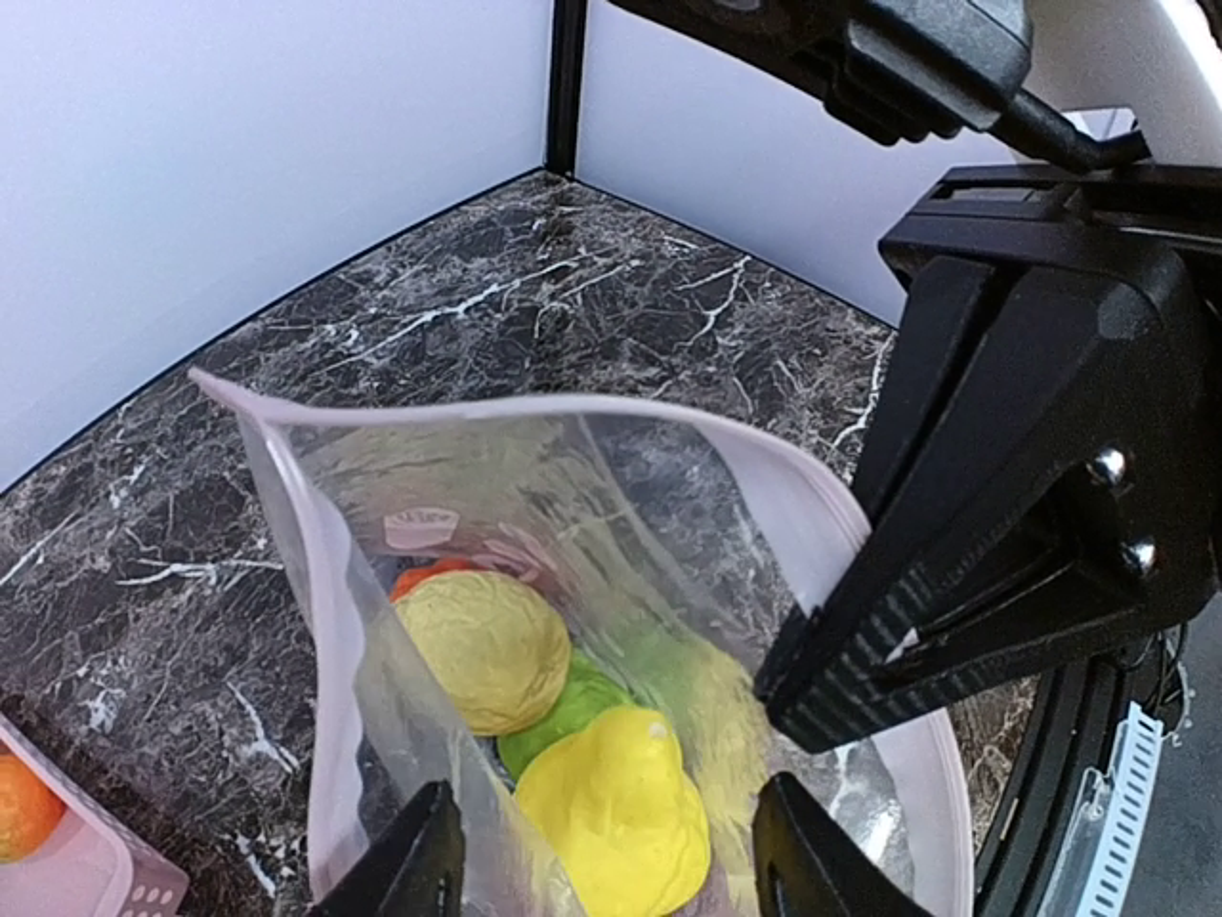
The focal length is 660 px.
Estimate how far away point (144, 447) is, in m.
0.438
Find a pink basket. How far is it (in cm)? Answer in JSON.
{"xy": [96, 870], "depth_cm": 23.9}
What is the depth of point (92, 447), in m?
0.432
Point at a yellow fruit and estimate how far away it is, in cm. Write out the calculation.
Location: (489, 639)
Opposite edges: (448, 573), (543, 714)
Size in pixels = sqrt((543 - 448)**2 + (714 - 573)**2) = 170 px
Physical size ~ 6.9 cm
Distance = focal length * physical size / size in pixels = 660 * 6.9 / 170 = 26.8 cm
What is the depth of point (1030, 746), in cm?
33.2
